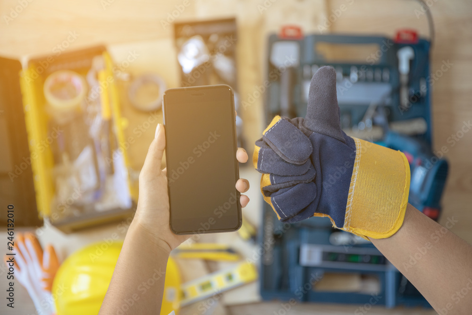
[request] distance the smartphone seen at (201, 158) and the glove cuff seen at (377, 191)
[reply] 0.184m
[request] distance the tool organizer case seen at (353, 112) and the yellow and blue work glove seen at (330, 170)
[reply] 0.236m
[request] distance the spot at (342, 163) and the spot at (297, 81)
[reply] 0.235m
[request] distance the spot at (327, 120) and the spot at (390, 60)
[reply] 0.284m
